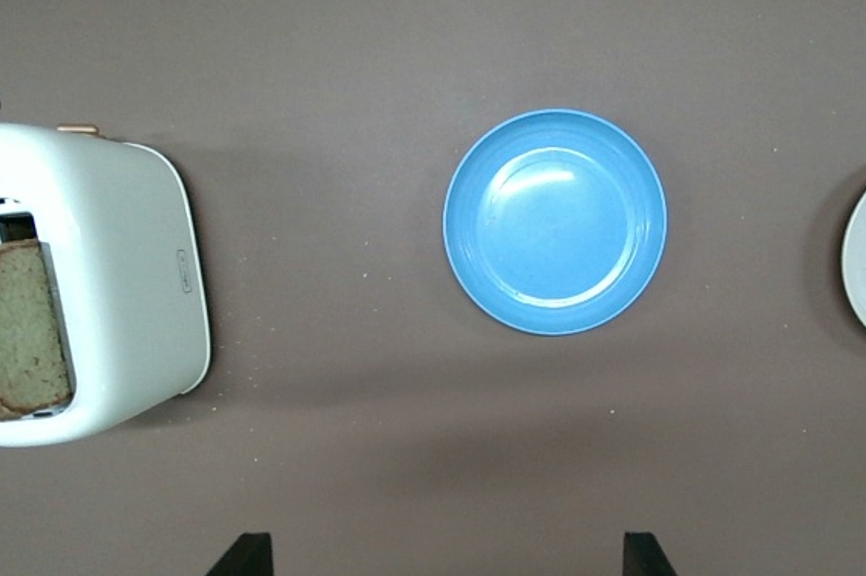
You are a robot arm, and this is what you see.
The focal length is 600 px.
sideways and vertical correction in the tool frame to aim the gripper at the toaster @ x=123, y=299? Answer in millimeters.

254 mm left and 54 mm up

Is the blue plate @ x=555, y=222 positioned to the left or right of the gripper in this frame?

right

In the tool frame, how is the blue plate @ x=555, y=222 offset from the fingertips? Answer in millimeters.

71 mm right, 118 mm up and 391 mm forward

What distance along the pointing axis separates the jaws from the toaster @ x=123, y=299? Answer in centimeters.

26.8 cm

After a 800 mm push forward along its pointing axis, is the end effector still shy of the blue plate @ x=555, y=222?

no

